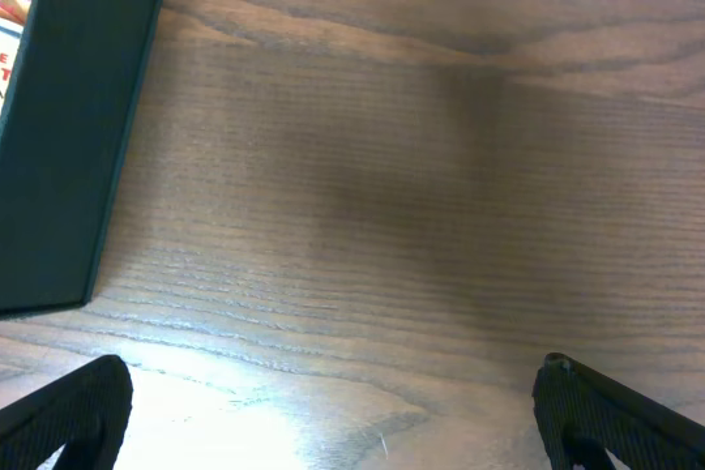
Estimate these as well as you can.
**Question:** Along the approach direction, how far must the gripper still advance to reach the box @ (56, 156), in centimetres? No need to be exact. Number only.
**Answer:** 9

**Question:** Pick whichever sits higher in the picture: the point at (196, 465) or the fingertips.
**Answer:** the fingertips

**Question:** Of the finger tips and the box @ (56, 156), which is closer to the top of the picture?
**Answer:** the box @ (56, 156)

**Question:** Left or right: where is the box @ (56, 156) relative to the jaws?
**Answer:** left

